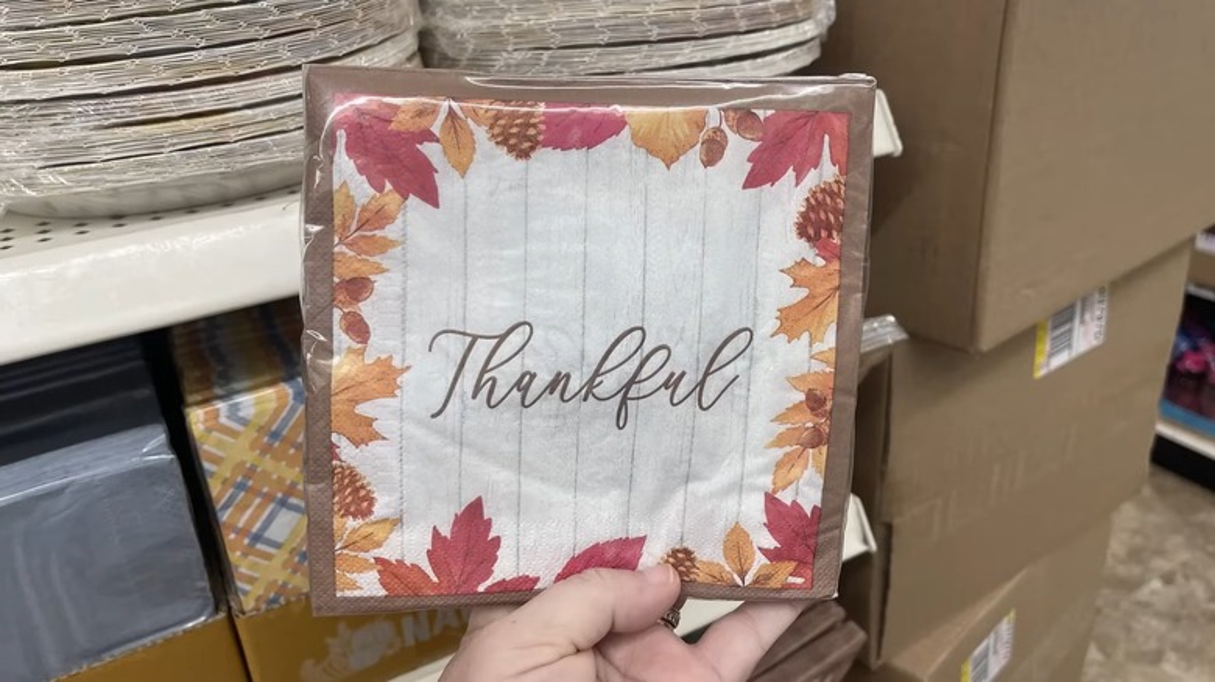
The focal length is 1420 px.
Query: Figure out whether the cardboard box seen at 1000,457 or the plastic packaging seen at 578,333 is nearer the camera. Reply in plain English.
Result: Going with the plastic packaging.
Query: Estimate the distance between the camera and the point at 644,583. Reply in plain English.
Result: Maybe 520 millimeters.
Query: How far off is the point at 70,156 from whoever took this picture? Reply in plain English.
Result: The point at 70,156 sits about 529 millimeters away.
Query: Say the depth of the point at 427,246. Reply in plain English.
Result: 490 millimeters, roughly.
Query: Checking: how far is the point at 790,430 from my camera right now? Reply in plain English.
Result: It's roughly 531 millimeters from the lens.
